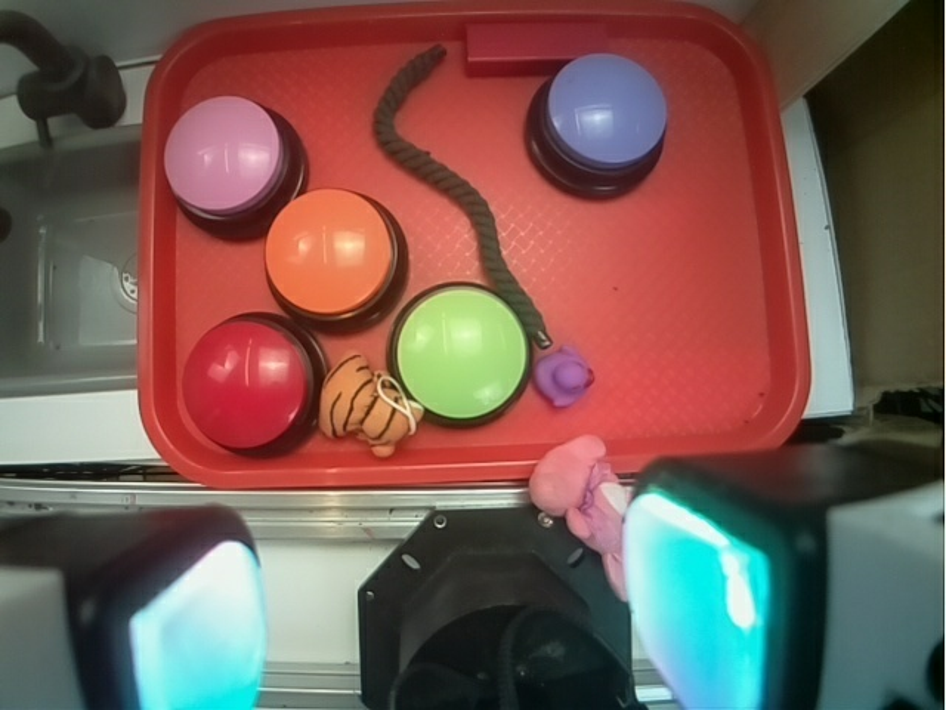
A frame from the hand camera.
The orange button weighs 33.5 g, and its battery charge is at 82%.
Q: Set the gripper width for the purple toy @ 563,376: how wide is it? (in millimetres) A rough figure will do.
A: 33 mm.
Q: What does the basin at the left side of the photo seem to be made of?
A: Grey metal
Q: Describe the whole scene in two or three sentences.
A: A red tray holds five round, dome-topped buttons in different colours, along with a dark rope, a red block and a couple of small toys. A pink plush toy lies at the tray's near edge, close to the gripper's glowing fingers. Part of a sink and a dark tap can be seen on the left.
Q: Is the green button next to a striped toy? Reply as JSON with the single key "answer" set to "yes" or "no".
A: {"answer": "yes"}
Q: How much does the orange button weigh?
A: 33.5 g
